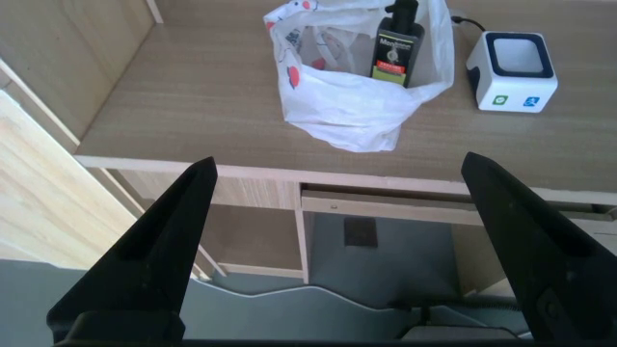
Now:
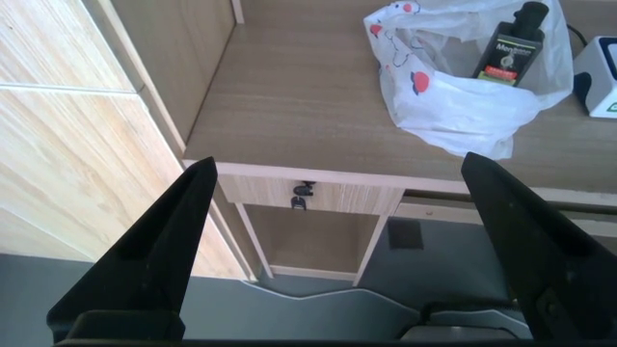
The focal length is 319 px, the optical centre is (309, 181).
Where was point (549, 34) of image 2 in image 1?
[435, 29]
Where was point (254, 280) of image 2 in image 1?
[207, 278]
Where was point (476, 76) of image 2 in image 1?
[371, 71]
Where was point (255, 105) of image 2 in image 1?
[156, 102]
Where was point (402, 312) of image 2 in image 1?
[352, 309]
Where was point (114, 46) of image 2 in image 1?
out of view
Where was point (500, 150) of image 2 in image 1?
[380, 142]
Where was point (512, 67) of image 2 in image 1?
[398, 62]
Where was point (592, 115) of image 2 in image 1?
[480, 108]
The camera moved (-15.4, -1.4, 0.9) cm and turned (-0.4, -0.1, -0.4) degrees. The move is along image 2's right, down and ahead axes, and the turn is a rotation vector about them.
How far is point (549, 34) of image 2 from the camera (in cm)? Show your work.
Same point in image 1: (435, 29)
Lens distortion: small
Without the rotation = (435, 29) rotated by (0.4, 0.1, 0.4) degrees = (437, 27)
Disparity in x = 437 - 549 = -112 px
Pixels from centre = 437 - 309 = 128 px
Depth = (focal length · move right - pixels from centre · move ahead) / disparity = (319 · (-15.4) - 128 · 0.9) / (-112) = (-4912.6 - 115.2) / (-112) = -5027.8 / (-112) = 44.9 cm
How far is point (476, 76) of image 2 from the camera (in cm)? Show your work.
Same point in image 1: (371, 71)
Lens distortion: small
Without the rotation = (371, 71) rotated by (0.4, 0.1, 0.4) degrees = (373, 69)
Disparity in x = 373 - 476 = -103 px
Pixels from centre = 373 - 309 = 64 px
Depth = (focal length · move right - pixels from centre · move ahead) / disparity = (319 · (-15.4) - 64 · 0.9) / (-103) = (-4912.6 - 57.6) / (-103) = -4970.2 / (-103) = 48.3 cm
